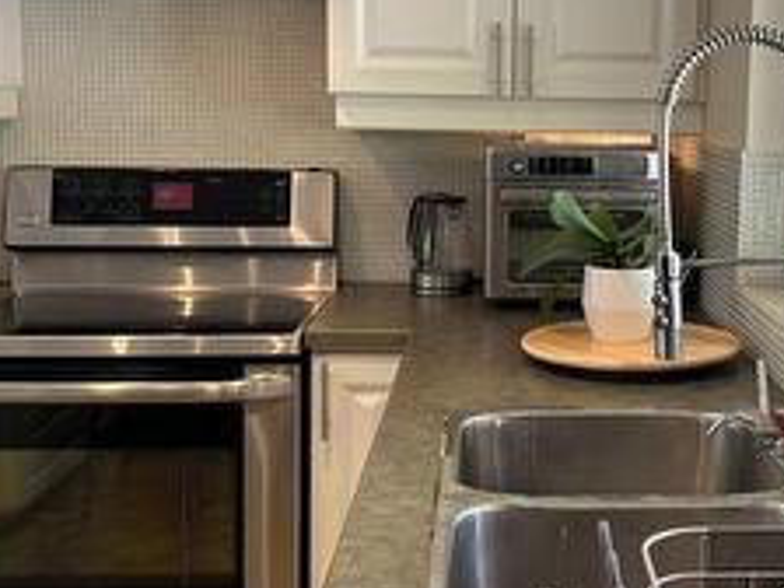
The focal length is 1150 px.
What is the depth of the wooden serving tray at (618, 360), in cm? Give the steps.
Edge pixels: (519, 346), (740, 352)
Real size ~ 40.3 cm
Size in the image = sqrt((740 - 519)**2 + (352 - 346)**2) = 221 px
Distance = focal length * real size / size in the image = 1150 * 40.3 / 221 = 209.7 cm
